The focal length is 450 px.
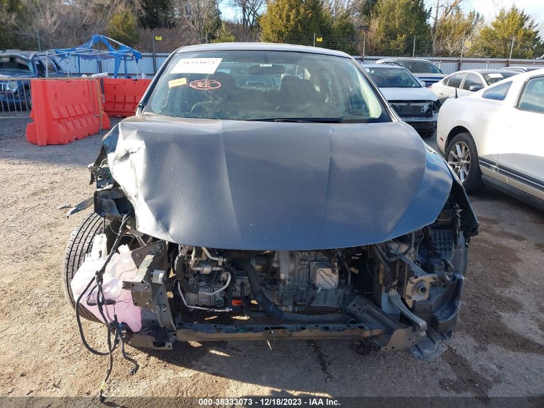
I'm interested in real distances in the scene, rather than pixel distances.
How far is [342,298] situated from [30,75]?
49.2 ft

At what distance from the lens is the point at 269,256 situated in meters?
2.34

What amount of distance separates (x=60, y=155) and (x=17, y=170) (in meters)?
1.16

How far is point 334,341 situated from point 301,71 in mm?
2021

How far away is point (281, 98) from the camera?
320cm

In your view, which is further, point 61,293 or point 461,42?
point 461,42

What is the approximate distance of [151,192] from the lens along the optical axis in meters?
2.17

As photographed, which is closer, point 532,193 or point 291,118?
point 291,118

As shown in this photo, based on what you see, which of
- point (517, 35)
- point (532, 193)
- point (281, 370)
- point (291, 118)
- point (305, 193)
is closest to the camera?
point (305, 193)

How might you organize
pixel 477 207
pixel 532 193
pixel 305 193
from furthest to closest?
1. pixel 477 207
2. pixel 532 193
3. pixel 305 193

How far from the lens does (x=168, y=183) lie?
7.17 ft

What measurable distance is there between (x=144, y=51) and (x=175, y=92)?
97.5 feet

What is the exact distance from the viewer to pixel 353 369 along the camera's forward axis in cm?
257

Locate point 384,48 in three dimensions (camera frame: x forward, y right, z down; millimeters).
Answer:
(30885, 7774, -10736)

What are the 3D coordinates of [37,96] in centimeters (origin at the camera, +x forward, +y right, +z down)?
(835, -438, -201)

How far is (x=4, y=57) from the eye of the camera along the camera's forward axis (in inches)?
563

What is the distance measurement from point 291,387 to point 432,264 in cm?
100

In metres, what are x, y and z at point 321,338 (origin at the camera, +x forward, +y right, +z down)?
(2.22, 0.25, 0.67)

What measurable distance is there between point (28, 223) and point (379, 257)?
3914 millimetres

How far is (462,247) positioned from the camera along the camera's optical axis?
2.64 m

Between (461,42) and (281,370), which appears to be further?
(461,42)

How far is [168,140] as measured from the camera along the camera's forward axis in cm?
246

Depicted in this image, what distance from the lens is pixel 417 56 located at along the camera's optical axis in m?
31.1
